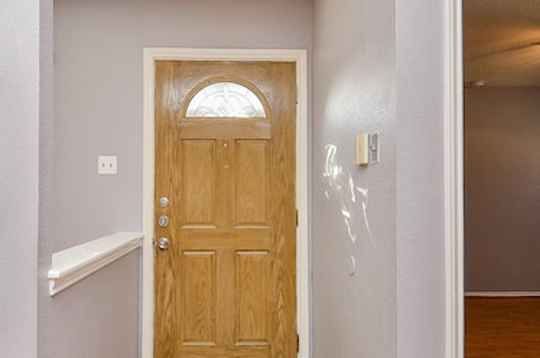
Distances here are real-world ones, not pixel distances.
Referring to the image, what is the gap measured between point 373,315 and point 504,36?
3131 mm

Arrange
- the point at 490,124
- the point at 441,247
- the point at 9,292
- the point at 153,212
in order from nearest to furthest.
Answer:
the point at 9,292 < the point at 441,247 < the point at 153,212 < the point at 490,124

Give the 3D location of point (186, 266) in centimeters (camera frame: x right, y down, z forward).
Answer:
(-55, 57, 290)

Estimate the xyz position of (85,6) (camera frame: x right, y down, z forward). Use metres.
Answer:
(-1.19, -1.11, 2.89)

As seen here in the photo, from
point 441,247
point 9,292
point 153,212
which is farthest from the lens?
point 153,212

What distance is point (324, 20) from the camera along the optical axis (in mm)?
2650

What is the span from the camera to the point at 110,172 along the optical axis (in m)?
2.84

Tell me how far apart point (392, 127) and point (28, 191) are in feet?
3.83

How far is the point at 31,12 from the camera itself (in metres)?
1.33

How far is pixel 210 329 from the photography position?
2.89 metres

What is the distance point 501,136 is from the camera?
566cm

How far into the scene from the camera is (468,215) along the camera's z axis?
554 cm

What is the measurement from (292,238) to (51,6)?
1995mm

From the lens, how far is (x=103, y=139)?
112 inches

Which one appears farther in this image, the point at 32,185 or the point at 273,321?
the point at 273,321

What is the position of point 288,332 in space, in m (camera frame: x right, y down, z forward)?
(0.11, 1.01, 2.94)

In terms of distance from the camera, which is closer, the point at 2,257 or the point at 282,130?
the point at 2,257

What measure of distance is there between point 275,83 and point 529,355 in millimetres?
2793

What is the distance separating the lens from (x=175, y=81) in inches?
116

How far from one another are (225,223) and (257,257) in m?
0.31

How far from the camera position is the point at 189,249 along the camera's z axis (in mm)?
2904

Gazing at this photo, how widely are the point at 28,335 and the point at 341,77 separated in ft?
5.64

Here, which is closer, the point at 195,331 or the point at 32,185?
the point at 32,185
